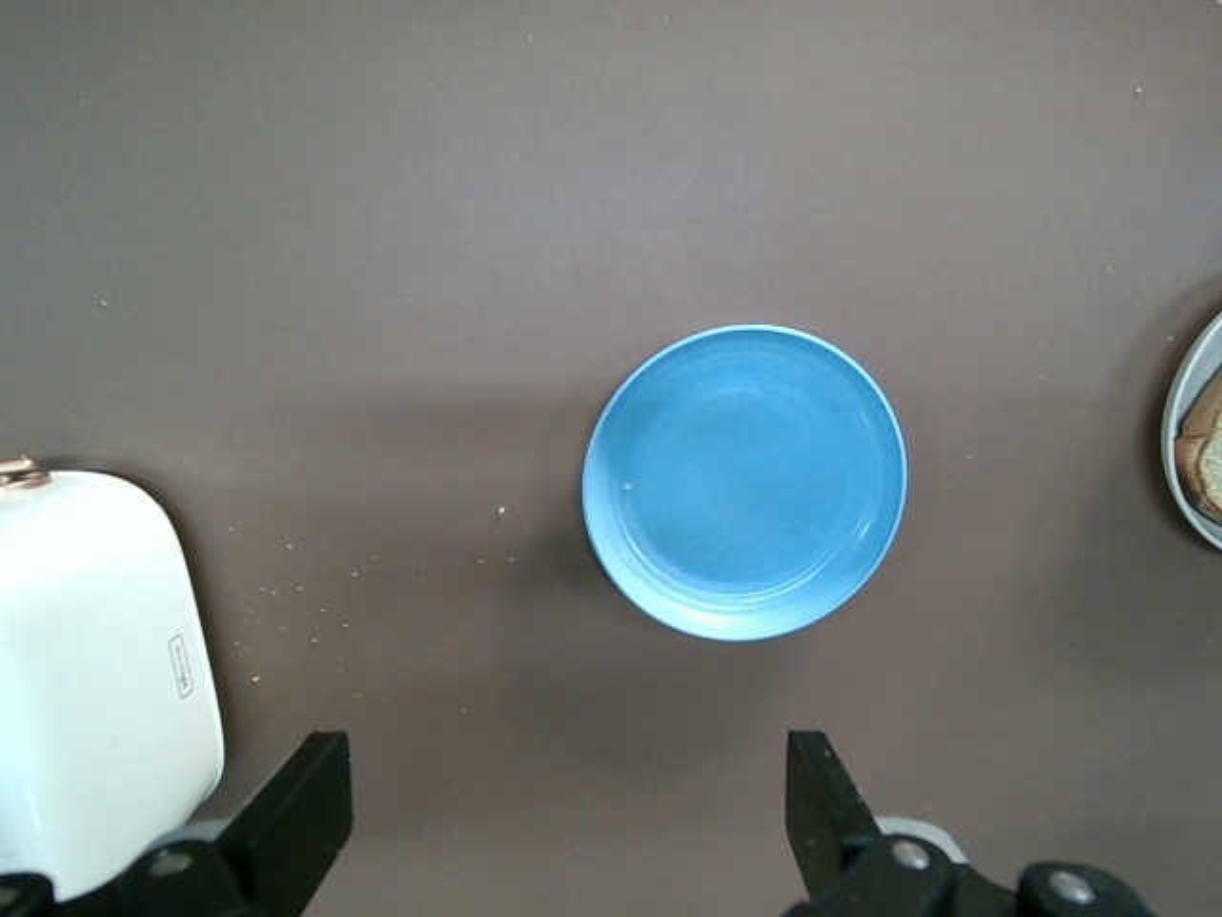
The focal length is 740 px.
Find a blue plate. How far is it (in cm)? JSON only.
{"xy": [745, 484], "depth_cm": 46.8}
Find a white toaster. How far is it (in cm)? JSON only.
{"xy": [86, 648], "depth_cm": 35.7}
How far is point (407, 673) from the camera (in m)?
0.49
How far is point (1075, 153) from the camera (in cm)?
44.0
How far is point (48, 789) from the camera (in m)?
0.33
